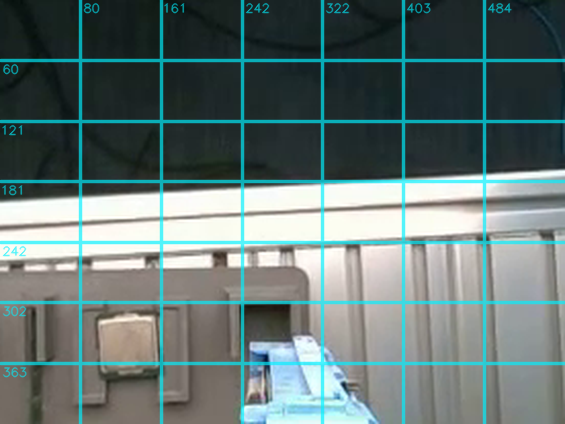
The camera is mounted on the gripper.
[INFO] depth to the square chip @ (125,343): 45.7 cm
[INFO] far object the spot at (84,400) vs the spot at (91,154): the spot at (91,154)
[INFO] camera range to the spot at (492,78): 136.2 cm
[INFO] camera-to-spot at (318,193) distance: 48.9 cm
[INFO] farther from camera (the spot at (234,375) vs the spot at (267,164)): the spot at (267,164)
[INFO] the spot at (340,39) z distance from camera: 134.3 cm
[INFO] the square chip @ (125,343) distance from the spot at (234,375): 6.6 cm
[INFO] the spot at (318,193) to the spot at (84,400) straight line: 18.1 cm
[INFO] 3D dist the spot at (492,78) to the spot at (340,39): 26.2 cm
